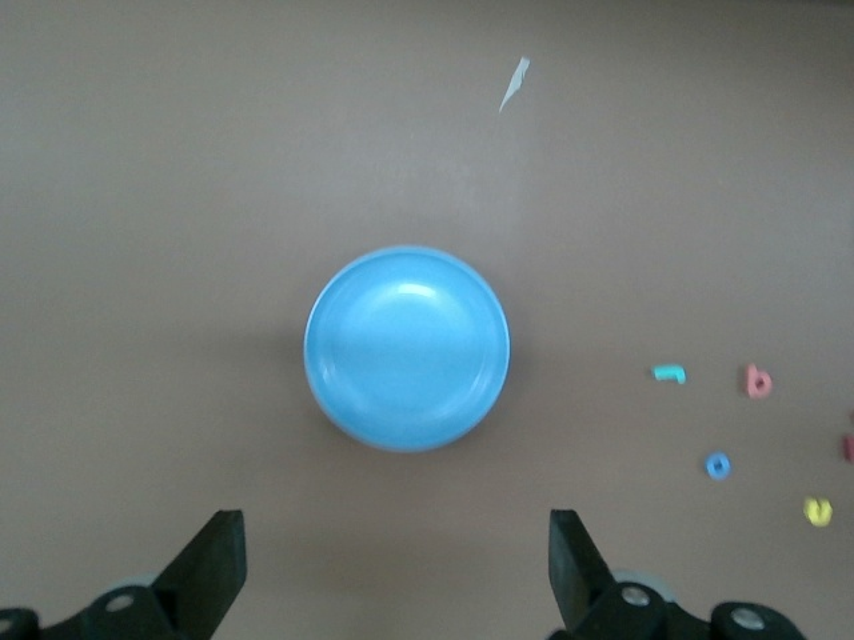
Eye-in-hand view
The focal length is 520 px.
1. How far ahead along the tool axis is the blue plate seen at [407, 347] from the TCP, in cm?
35.3 cm
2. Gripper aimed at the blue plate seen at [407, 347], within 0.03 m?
yes
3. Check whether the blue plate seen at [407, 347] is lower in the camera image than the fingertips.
no
